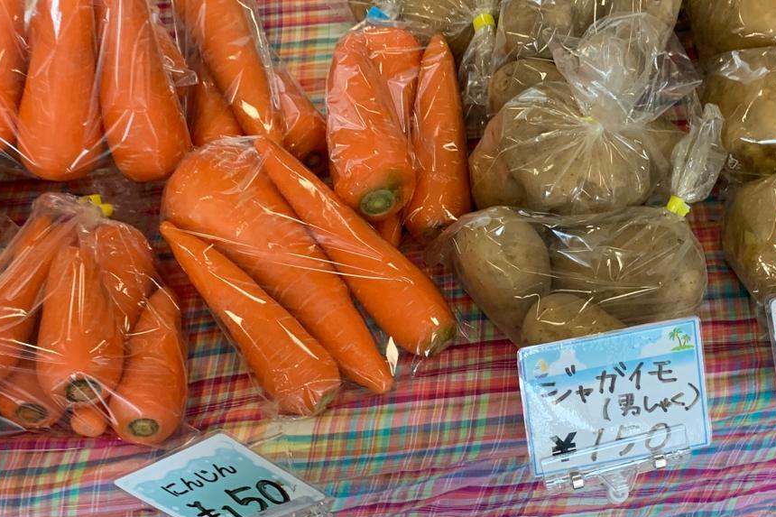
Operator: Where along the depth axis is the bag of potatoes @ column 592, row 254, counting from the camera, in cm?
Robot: Maybe 77.7 cm.
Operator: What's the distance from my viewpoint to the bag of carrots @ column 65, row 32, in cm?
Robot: 82.8 cm, roughly.
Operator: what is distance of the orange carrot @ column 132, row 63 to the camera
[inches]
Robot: Close to 32.6 in.
